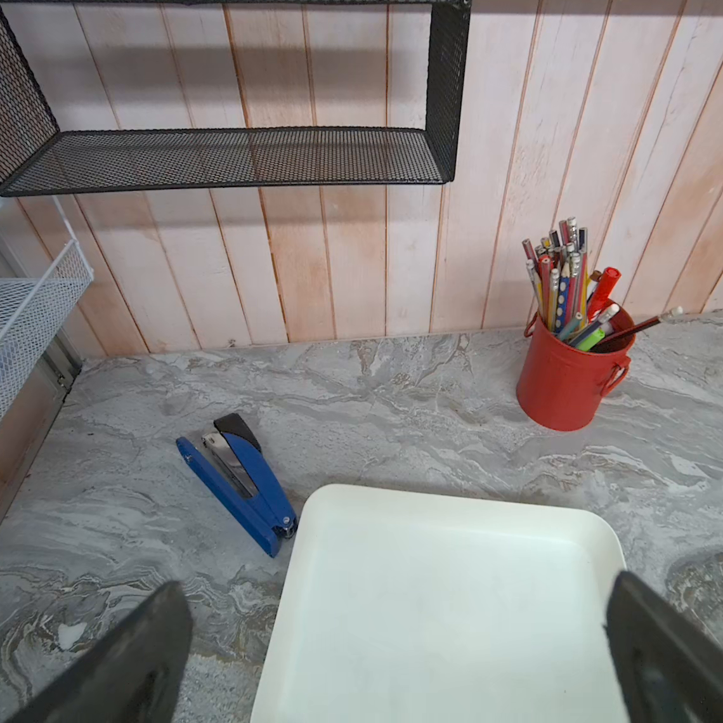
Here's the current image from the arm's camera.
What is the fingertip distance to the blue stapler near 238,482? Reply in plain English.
13.7 inches away.
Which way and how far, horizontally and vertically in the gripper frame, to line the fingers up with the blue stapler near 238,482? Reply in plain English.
Move the gripper 5.9 inches to the left and 7.7 inches down.
